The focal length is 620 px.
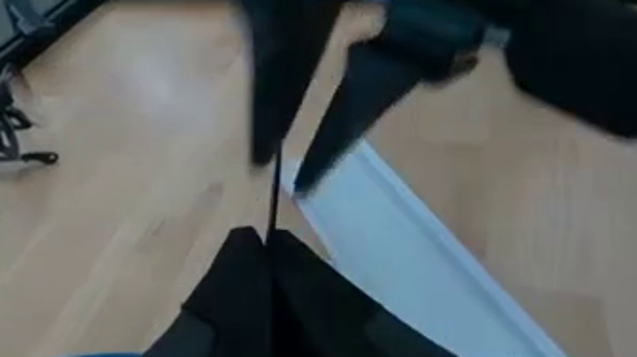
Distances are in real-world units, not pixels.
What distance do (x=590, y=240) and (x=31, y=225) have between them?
0.269 meters

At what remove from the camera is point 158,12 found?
0.528 metres

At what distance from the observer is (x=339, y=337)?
70 millimetres

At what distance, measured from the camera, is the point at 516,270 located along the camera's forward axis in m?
0.277

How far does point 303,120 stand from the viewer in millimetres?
381

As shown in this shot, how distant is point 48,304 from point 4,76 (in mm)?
158

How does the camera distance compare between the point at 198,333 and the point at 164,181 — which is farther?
the point at 164,181

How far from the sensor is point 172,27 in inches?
19.68

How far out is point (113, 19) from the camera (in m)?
0.519

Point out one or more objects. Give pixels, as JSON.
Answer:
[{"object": "thin dark strand", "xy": [274, 192]}]

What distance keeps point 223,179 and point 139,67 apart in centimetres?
16.2

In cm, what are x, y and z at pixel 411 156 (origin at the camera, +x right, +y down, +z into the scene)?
(4.8, -1.2, 34.3)

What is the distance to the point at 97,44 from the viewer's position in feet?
1.579

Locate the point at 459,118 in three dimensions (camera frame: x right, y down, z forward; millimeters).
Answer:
(79, -35, 370)

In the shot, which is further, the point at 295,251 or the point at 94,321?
the point at 94,321

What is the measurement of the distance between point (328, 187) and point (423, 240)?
58 mm

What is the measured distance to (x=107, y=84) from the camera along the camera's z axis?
427 mm

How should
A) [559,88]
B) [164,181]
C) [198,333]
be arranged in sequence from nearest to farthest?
[198,333], [559,88], [164,181]
